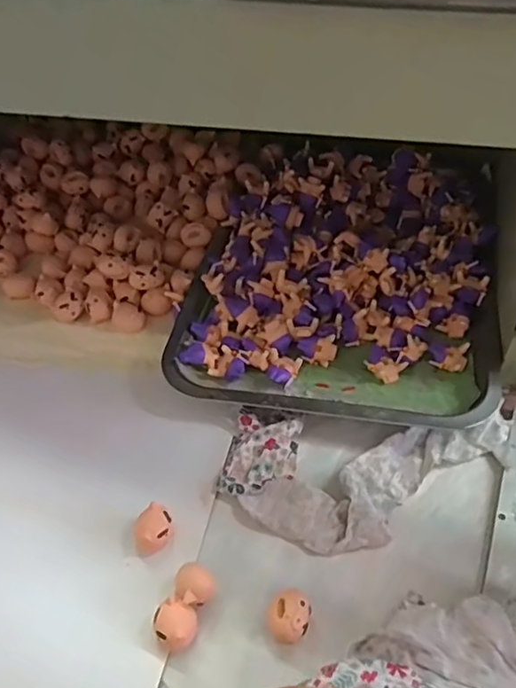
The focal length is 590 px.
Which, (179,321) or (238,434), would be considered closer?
(238,434)

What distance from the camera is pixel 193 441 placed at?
1.494 feet

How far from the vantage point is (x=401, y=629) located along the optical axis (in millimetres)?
344

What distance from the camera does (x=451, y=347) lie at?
0.471 meters

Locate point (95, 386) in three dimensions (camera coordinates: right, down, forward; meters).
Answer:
(-0.137, 0.036, 0.499)

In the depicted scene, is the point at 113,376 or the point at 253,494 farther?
the point at 113,376

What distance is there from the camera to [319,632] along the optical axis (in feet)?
1.176

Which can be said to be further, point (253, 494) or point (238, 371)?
point (238, 371)

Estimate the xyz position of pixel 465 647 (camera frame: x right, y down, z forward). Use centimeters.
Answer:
(12.1, 17.7, 33.7)

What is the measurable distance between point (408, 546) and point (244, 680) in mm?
136

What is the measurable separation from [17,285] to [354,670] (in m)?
0.431

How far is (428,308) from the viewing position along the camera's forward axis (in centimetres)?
49.6

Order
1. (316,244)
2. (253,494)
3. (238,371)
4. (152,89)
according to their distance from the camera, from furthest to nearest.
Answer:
(152,89), (316,244), (238,371), (253,494)

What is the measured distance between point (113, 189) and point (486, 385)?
418 millimetres

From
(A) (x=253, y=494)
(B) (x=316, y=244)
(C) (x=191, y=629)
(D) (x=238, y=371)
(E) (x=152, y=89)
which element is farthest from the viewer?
(E) (x=152, y=89)

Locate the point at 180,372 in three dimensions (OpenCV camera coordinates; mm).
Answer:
(-62, 23, 471)

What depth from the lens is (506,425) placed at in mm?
444

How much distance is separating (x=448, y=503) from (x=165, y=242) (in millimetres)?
349

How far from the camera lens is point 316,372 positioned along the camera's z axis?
0.480 m

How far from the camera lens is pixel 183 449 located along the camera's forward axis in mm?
453

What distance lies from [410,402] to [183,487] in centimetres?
18.3

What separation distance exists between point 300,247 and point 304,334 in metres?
0.094

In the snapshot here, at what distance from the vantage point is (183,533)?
0.411 metres
